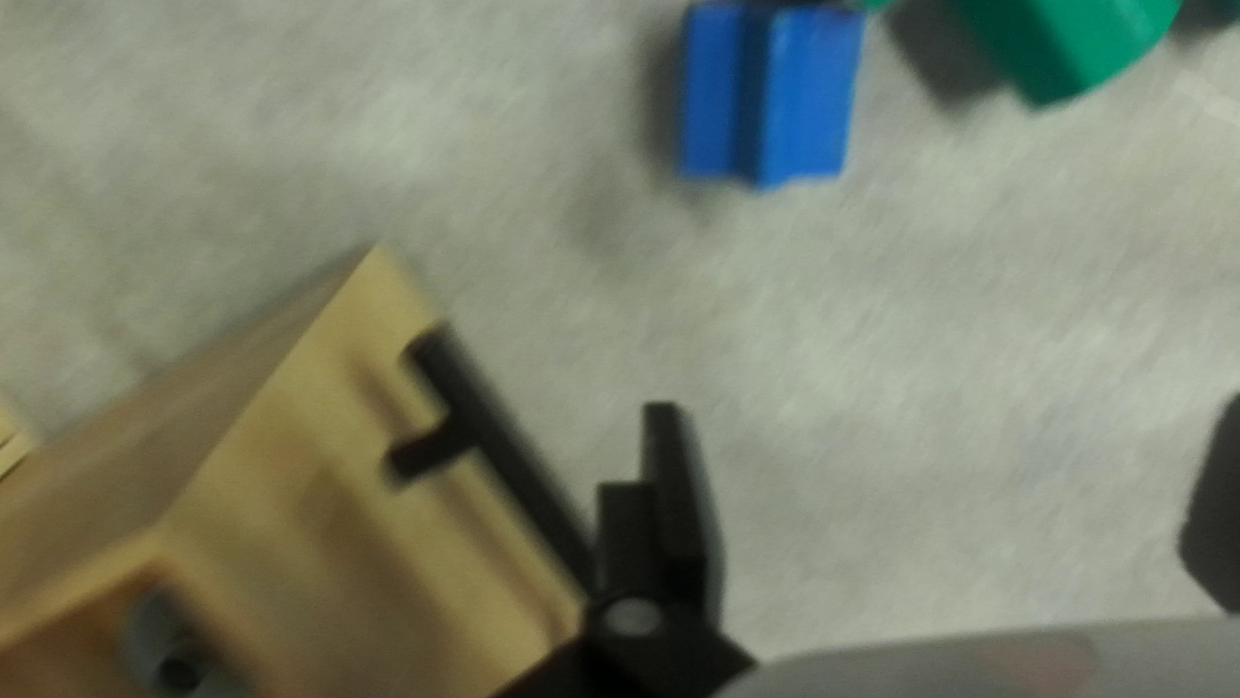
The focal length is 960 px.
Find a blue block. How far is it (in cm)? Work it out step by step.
Location: (769, 54)
Endpoints: (765, 188), (775, 4)
Size in pixels = sqrt((775 - 765)**2 + (188 - 4)**2) = 184 px
Physical size ~ 4.3 cm
Distance = focal length * physical size / size in pixels = 960 * 4.3 / 184 = 22.4 cm
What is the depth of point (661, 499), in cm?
12.2
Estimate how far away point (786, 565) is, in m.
0.350
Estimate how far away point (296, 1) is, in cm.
26.9
